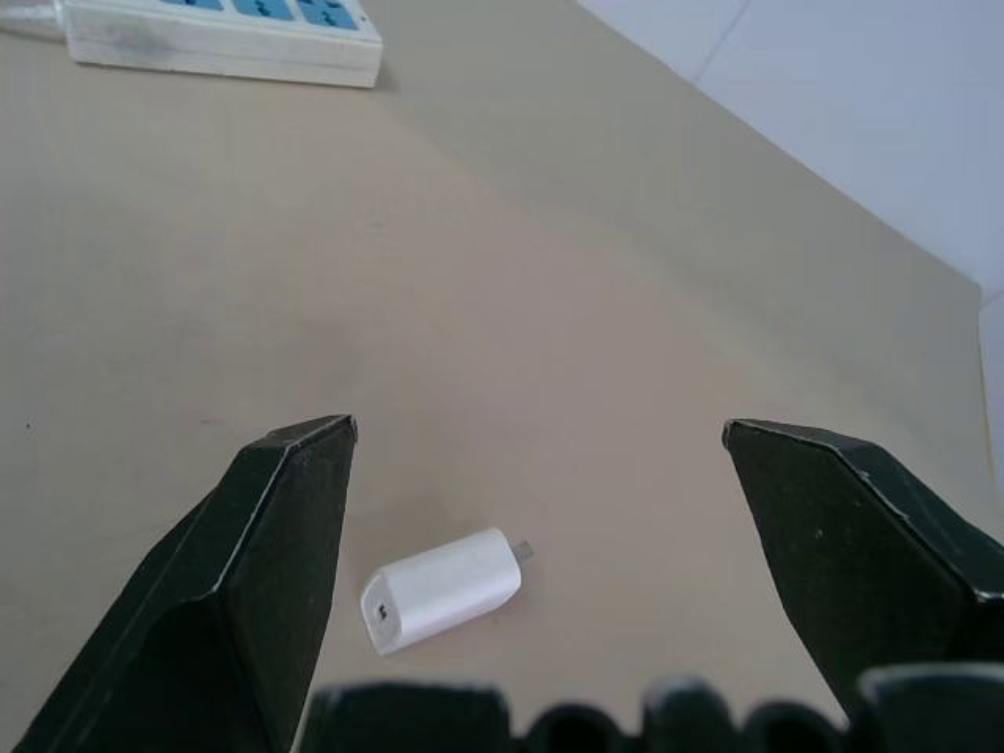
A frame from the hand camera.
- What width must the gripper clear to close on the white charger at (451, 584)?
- 0.028 metres
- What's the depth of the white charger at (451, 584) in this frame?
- 0.206 metres
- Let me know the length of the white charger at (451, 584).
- 0.069 metres
